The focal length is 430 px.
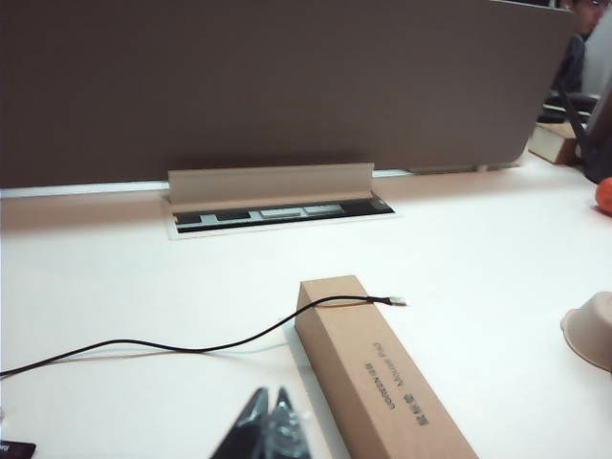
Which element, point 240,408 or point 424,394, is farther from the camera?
point 240,408

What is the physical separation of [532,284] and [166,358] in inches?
19.90

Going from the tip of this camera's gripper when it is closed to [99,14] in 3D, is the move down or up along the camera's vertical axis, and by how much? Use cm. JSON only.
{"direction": "up", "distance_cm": 31.0}

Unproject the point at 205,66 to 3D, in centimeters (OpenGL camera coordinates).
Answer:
(-15.8, 23.8, -63.0)

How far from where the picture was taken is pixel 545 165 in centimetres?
108.0

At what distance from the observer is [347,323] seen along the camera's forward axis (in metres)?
0.42

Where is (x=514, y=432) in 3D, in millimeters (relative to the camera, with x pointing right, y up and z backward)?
(191, -192, -415)

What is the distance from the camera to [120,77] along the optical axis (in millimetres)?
599

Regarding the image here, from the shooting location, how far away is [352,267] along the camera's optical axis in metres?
0.61

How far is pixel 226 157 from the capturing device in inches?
28.55

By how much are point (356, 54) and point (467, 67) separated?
234 millimetres

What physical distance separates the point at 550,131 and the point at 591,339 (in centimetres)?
74.9

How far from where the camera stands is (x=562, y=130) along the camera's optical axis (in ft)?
3.66

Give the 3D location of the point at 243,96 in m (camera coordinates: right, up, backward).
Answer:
(-0.110, 0.209, -0.675)

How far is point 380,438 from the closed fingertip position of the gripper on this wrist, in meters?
0.26

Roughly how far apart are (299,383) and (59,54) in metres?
0.51

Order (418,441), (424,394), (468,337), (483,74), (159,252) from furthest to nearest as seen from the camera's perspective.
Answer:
(483,74)
(159,252)
(468,337)
(424,394)
(418,441)

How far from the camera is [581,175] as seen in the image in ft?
3.48

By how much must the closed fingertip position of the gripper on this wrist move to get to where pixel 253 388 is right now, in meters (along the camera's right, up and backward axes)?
(-0.049, -0.114, -0.323)

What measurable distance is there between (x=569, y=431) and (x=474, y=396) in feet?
0.30

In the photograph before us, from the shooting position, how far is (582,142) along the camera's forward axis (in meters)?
1.04

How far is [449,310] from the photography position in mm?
559

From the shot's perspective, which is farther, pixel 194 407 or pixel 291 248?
pixel 291 248

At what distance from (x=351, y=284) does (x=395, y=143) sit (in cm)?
45.0

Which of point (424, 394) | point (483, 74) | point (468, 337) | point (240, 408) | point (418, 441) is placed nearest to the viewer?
point (418, 441)

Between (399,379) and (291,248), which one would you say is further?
(291,248)

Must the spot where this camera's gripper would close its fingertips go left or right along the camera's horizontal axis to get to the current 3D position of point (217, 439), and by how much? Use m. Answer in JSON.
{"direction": "left", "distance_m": 0.073}
